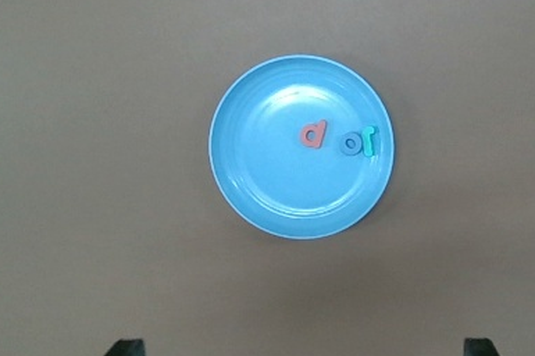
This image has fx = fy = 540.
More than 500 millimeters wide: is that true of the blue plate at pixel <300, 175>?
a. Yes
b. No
b
